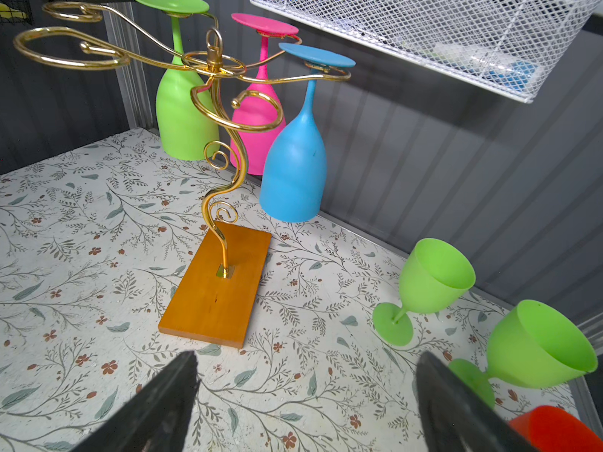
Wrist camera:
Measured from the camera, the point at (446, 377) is 3.0 inches away.
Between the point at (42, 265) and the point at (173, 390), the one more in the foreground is the point at (173, 390).
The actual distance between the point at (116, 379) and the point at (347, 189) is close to 20.0 inches.
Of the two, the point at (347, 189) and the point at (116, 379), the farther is the point at (347, 189).
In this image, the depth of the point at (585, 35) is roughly 12.4 inches.
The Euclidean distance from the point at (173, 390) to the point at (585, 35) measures 21.7 inches.
